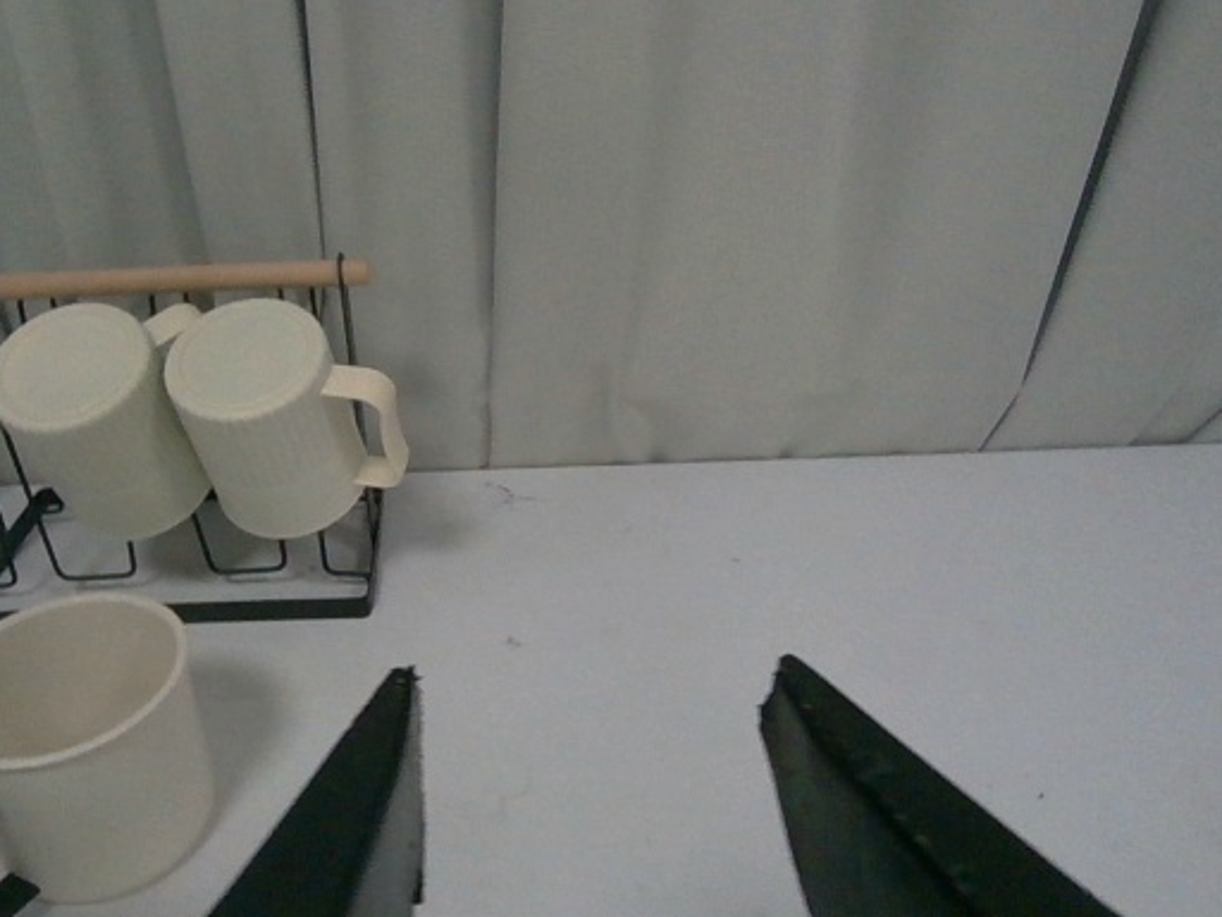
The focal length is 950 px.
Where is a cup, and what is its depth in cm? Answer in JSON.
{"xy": [68, 719], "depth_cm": 40.4}
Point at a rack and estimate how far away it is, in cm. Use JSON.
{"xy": [342, 593], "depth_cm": 52.6}
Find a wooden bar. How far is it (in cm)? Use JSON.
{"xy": [258, 275], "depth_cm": 47.9}
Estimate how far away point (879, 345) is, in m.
0.580
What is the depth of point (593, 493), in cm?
61.6
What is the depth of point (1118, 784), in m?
0.405
